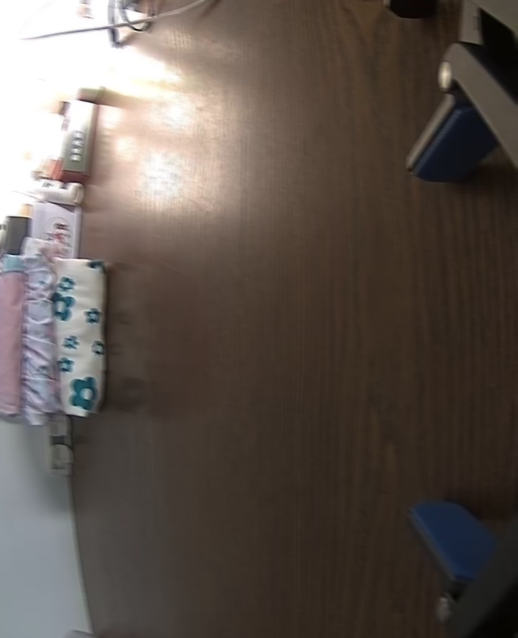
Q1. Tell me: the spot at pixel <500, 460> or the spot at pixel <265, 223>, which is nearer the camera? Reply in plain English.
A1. The spot at pixel <500, 460> is closer.

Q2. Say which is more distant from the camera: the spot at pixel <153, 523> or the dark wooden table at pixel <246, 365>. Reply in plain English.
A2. the spot at pixel <153, 523>

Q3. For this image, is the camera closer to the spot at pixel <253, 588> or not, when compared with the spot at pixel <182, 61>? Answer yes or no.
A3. Yes

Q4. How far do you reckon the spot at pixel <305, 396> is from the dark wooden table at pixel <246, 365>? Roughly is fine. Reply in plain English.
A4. I'd say 0.05 m.

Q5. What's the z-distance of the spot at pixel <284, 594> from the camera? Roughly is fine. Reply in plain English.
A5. It's about 0.22 m away.

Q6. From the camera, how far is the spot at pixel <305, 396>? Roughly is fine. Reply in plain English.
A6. Roughly 0.21 m.

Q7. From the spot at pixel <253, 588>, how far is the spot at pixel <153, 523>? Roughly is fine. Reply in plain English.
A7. Estimated: 0.14 m.

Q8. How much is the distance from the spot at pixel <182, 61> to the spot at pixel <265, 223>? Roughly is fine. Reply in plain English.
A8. Somewhere around 0.20 m.

